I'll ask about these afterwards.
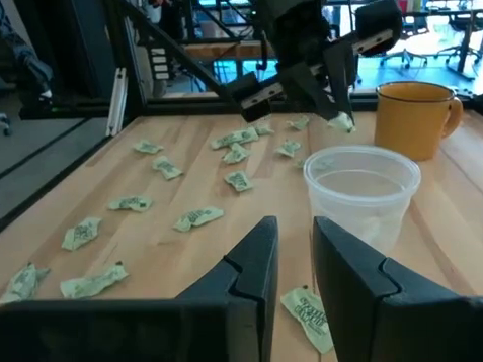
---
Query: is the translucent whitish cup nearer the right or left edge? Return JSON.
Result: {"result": "right"}
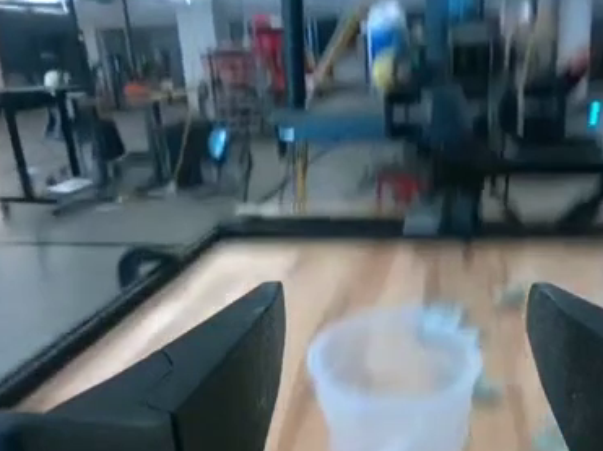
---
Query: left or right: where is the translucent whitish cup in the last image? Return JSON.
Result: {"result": "right"}
